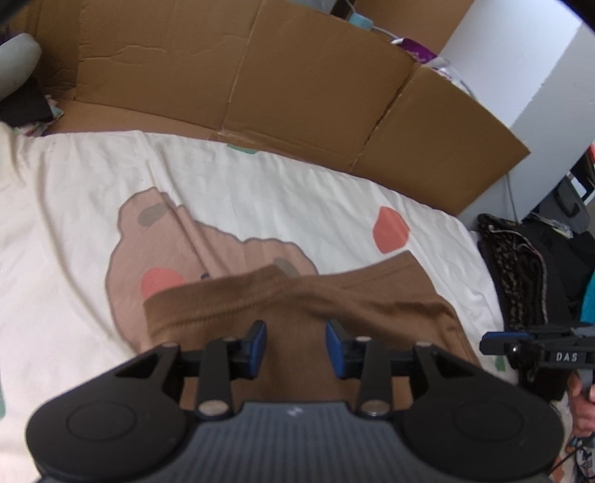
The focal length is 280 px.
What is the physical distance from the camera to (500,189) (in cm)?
38.3

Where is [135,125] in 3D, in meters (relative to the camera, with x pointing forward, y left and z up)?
(0.305, 0.227, 0.195)

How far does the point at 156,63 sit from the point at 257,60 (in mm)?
148

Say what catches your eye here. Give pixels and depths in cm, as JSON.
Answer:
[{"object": "cream printed bedsheet", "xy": [74, 208], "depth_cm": 18.6}]

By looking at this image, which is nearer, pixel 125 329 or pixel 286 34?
pixel 125 329

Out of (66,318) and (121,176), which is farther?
(121,176)

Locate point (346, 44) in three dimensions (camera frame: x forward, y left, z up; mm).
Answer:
(251, -63, 267)

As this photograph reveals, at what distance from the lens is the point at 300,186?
323 mm

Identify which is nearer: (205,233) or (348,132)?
(205,233)

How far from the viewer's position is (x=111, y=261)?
180 millimetres

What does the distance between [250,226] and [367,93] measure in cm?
23.8

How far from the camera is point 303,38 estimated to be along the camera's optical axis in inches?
9.87

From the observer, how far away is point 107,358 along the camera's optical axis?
144 millimetres

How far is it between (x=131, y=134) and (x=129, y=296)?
21.7 cm

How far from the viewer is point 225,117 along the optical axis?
34.3cm

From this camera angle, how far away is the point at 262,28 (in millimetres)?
242

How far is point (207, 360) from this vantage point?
0.081 m

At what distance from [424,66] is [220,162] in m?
0.277
